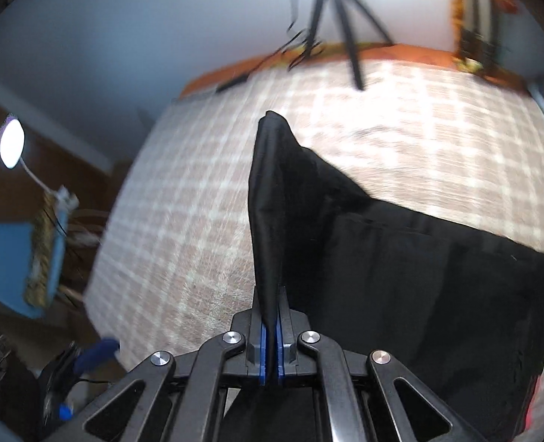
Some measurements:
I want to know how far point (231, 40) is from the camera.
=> 35.6 centimeters
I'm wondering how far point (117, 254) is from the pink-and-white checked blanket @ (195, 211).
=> 20.8 centimeters
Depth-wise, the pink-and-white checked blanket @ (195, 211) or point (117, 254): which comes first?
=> the pink-and-white checked blanket @ (195, 211)
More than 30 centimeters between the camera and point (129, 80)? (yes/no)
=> yes
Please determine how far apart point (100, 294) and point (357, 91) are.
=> 55.3 centimeters
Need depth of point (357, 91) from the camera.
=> 24.8 centimeters
